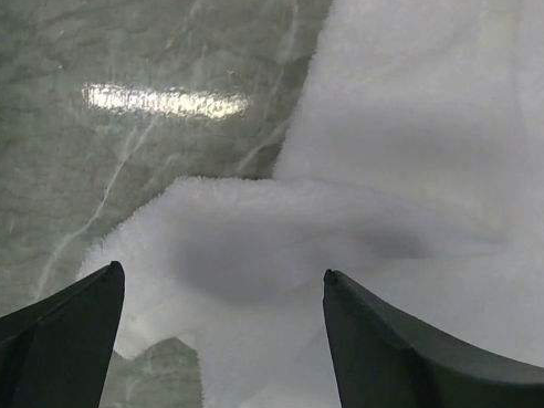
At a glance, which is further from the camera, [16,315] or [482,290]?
[482,290]

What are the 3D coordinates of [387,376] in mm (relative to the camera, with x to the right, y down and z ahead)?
(23, 35, 87)

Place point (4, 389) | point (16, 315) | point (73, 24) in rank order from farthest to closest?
1. point (73, 24)
2. point (16, 315)
3. point (4, 389)

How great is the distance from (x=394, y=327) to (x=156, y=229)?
14.9 cm

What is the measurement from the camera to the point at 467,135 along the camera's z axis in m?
0.215

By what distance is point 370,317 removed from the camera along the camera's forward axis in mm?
101

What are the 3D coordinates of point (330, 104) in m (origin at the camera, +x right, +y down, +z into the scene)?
(0.027, -0.047, 0.210)

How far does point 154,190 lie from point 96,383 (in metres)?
0.111

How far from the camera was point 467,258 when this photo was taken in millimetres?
225

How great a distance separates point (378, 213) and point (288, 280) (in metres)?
0.056

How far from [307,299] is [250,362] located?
0.156ft

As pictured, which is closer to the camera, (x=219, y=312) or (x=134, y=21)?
(x=134, y=21)

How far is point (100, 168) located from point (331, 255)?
0.405ft

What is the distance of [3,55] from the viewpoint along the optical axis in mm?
199

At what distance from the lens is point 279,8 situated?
0.202 meters

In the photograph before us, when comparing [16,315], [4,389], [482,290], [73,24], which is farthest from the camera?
[482,290]

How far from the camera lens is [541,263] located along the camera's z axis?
227mm

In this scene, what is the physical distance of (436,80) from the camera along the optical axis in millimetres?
210

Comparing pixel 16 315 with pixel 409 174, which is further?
pixel 409 174

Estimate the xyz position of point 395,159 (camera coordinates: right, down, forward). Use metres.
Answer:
(0.059, -0.021, 0.215)

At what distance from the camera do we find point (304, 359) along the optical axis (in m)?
0.231

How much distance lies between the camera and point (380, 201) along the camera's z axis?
0.217 meters
